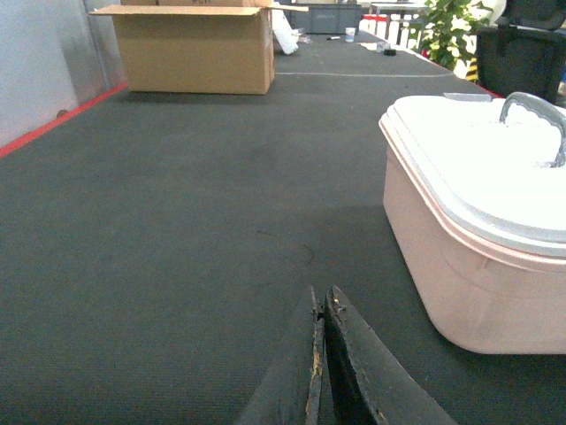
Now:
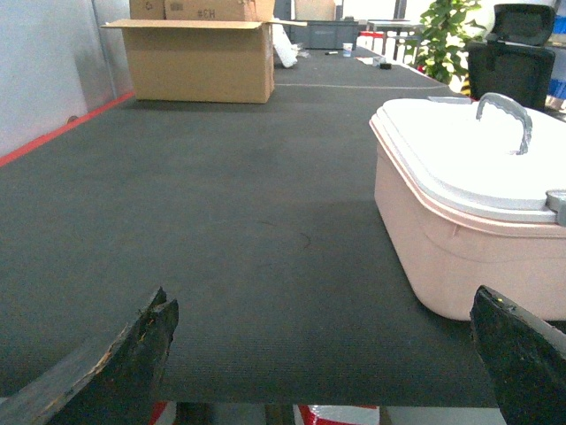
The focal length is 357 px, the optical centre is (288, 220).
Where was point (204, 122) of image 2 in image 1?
[200, 116]
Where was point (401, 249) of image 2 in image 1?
[414, 267]
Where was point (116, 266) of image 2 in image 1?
[101, 286]
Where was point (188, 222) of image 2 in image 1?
[181, 233]
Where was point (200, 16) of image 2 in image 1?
[195, 1]
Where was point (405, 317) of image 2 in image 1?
[420, 347]
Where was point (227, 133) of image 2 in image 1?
[225, 128]
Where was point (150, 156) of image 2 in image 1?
[142, 155]
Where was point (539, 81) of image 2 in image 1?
[552, 67]
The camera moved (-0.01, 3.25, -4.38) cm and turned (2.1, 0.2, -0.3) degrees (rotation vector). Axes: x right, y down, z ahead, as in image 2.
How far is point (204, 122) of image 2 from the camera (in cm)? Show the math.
In image 1: (200, 116)
Lens distortion: small
Corrected for the turn = (200, 116) rotated by (-2.1, -0.2, 0.3) degrees = (200, 130)
Disparity in y = 130 - 122 = 8 px, too small to triangulate
Depth ~ 100.2 cm
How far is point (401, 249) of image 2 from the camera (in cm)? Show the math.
In image 1: (414, 267)
Lens distortion: small
Corrected for the turn = (414, 267) rotated by (-2.1, -0.2, 0.3) degrees = (413, 281)
Disparity in y = 281 - 249 = 32 px
Pixels from centre = 281 - 220 = 61 px
Depth = (focal length * move down - pixels from centre * move ahead) / disparity = (357 * 3.25 - 61 * (-4.38)) / 32 = (1160.25 - (-267.18)) / 32 = 1427.43 / 32 = 44.6 cm
